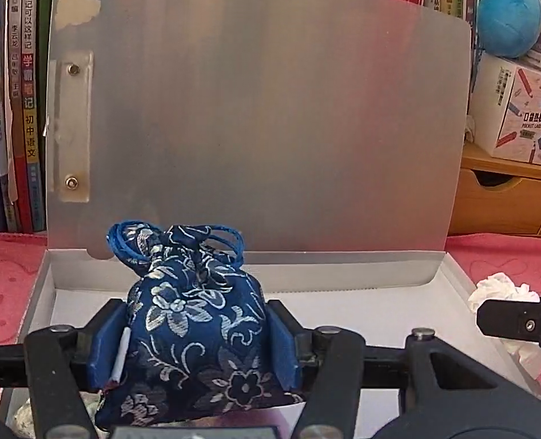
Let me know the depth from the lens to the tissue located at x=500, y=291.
Seen from the camera, the tissue located at x=500, y=291 lies at a depth of 21.3 cm.
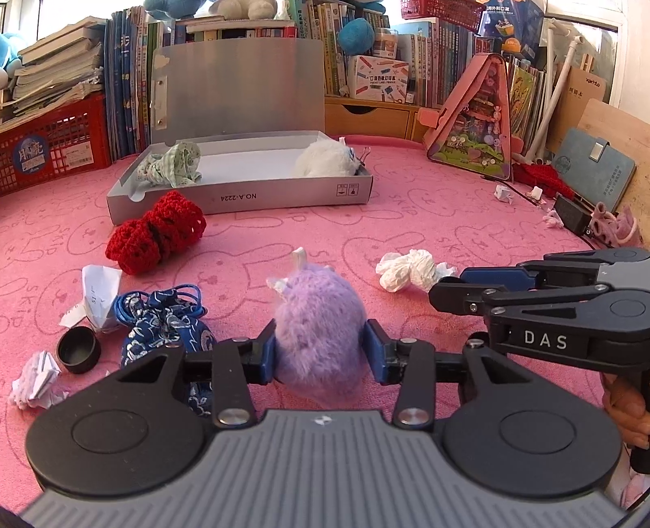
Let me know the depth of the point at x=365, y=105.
Seen from the camera, the point at x=365, y=105 lies at a depth of 56.9 cm.
